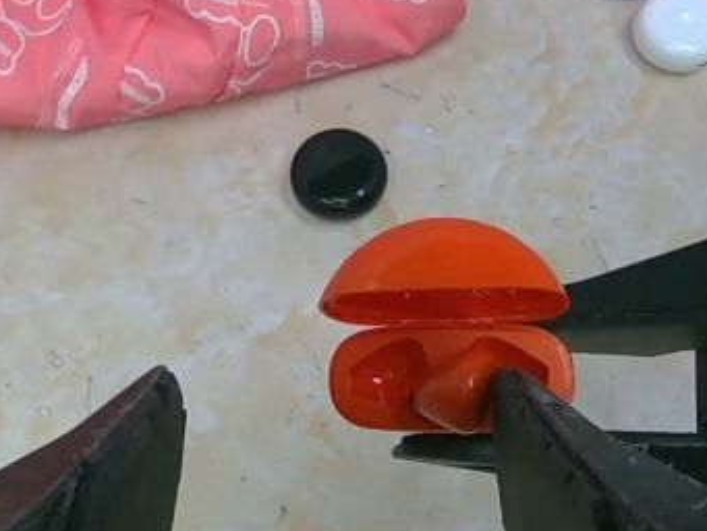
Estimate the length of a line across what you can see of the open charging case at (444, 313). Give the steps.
Physical size ≈ 4.1 cm
Opposite edges: (435, 217), (455, 430)
Size in pixels = √((455 − 435)² + (430 − 217)²) = 214 px
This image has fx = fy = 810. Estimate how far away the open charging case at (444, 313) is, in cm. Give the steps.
Distance from the camera = focal length × physical size ÷ size in pixels = 810 × 4.1 ÷ 214 = 15.5 cm
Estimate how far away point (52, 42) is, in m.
0.413
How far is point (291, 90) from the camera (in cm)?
44.3
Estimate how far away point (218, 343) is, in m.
0.388
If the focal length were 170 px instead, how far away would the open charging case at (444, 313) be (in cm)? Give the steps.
Distance from the camera = focal length × physical size ÷ size in pixels = 170 × 4.1 ÷ 214 = 3.3 cm
